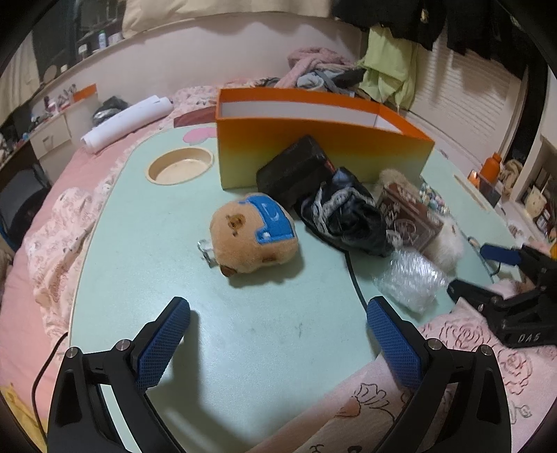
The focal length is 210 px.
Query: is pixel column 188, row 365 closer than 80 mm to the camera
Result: nope
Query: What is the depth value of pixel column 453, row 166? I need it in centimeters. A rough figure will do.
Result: 32 cm
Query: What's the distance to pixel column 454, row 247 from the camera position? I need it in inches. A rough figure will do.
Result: 5 in
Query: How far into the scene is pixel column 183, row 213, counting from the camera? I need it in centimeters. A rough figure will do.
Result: 17 cm
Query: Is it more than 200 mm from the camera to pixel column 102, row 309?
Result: nope
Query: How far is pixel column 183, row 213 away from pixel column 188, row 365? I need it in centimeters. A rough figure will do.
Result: 12 cm
